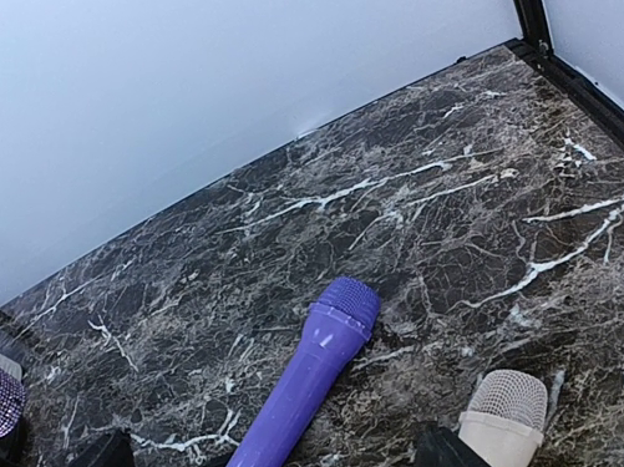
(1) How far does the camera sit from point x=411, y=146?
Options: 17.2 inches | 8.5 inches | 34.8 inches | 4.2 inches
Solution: 17.2 inches
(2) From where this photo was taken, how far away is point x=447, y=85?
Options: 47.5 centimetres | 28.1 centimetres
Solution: 47.5 centimetres
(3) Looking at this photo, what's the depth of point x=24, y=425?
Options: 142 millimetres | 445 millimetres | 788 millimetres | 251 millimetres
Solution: 445 millimetres
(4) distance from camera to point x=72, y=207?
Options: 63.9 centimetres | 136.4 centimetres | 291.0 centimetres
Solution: 63.9 centimetres
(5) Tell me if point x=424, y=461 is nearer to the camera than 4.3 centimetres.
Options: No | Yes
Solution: No
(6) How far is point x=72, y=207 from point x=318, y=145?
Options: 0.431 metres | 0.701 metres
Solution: 0.431 metres
